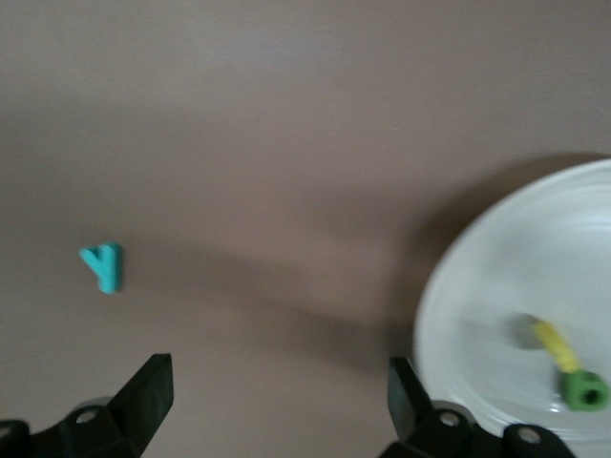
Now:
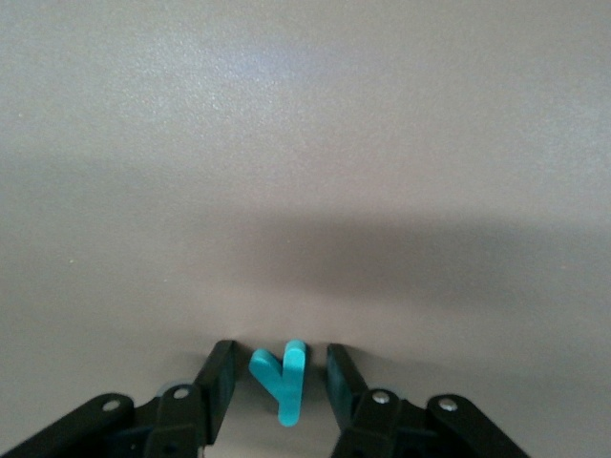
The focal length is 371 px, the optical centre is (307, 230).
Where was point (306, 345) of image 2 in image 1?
[119, 246]
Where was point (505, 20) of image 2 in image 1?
[223, 48]
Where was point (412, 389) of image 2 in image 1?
[183, 279]
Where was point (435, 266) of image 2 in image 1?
[190, 202]
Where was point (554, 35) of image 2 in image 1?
[252, 60]
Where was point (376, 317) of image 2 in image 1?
[158, 231]
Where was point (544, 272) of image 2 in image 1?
[255, 211]
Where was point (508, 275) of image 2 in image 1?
[233, 211]
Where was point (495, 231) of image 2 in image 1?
[224, 183]
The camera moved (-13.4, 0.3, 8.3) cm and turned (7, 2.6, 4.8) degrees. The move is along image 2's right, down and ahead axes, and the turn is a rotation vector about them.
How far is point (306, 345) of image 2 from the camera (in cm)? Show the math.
Same point in image 1: (119, 246)
Lens distortion: small
With the camera's turn undone = (119, 246) rotated by (-7, -2.6, -4.8) degrees = (98, 310)
Shift in x = 98 - 306 = -208 px
Pixels from centre = 98 - 307 = -209 px
Depth = (focal length * move right - pixels from centre * move ahead) / shift = (371 * (-13.4) - (-209) * 8.3) / (-208) = (-4971.4 - (-1734.7)) / (-208) = -3236.7 / (-208) = 15.6 cm
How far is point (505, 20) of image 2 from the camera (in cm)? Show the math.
Same point in image 1: (223, 48)
Lens distortion: small
With the camera's turn undone = (223, 48) rotated by (-7, -2.6, -4.8) degrees = (197, 107)
Shift in x = 197 - 505 = -308 px
Pixels from centre = 197 - 307 = -110 px
Depth = (focal length * move right - pixels from centre * move ahead) / shift = (371 * (-13.4) - (-110) * 8.3) / (-308) = (-4971.4 - (-913)) / (-308) = -4058.4 / (-308) = 13.2 cm
